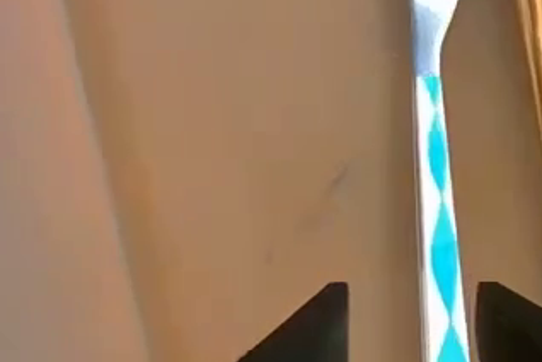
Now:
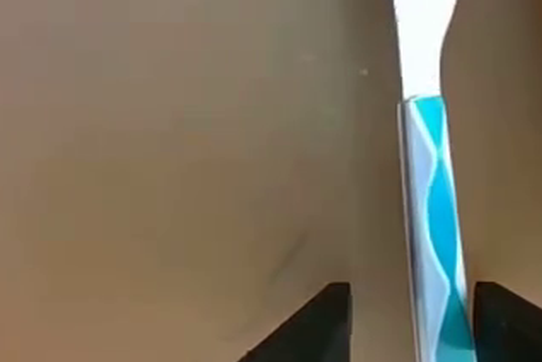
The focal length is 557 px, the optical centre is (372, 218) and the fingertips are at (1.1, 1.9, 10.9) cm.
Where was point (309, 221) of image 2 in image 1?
[350, 154]
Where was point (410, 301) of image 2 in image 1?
[414, 216]
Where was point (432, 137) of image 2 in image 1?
[432, 101]
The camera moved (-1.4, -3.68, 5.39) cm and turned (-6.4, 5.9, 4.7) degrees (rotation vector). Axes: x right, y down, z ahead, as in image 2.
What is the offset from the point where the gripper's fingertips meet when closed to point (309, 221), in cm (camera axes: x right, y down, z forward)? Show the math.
Match in image 1: (350, 154)
Lens distortion: small
With the camera's turn undone = (350, 154) rotated by (6.4, -5.9, -4.7) degrees = (283, 93)
Parallax in y = 93 − 221 = -128 px
Pixels from centre = 93 − 218 = -125 px
Depth = (focal length × move down − pixels from centre × move ahead) ÷ parallax = (557 × (-3.68) − (-125) × 5.39) ÷ (-128) = (-2049.76 − (-673.75)) ÷ (-128) = -1376.01 ÷ (-128) = 10.8 cm
Right of the camera = (x − centre x) × depth ÷ focal length = (309 − 372) × 10.8 ÷ 557 = -1.2 cm
Down from the camera = (y − centre y) × depth ÷ focal length = (221 − 218) × 10.8 ÷ 557 = 0.1 cm
From the fingertips = (right, down, depth) − fingertips = (-1.2, 0.1, 10.8) − (1.1, 1.9, 10.9) = (-2.3, -1.8, -0.1) cm
Between the fingers? maybe
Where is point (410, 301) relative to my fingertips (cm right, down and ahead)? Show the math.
Match in image 1: (414, 216)
Lens distortion: small
With the camera's turn undone = (414, 216) rotated by (6.4, -5.9, -4.7) degrees = (354, 152)
Parallax in y = 152 − 301 = -149 px
Pixels from centre = 152 − 218 = -66 px
Depth = (focal length × move down − pixels from centre × move ahead) ÷ parallax = (557 × (-3.68) − (-66) × 5.39) ÷ (-149) = (-2049.76 − (-355.74)) ÷ (-149) = -1694.02 ÷ (-149) = 11.4 cm
Right of the camera = (x − centre x) × depth ÷ focal length = (410 − 372) × 11.4 ÷ 557 = 0.8 cm
Down from the camera = (y − centre y) × depth ÷ focal length = (301 − 218) × 11.4 ÷ 557 = 1.7 cm
From the fingertips = (right, down, depth) − fingertips = (0.8, 1.7, 11.4) − (1.1, 1.9, 10.9) = (-0.3, -0.2, 0.5) cm
Between the fingers? yes
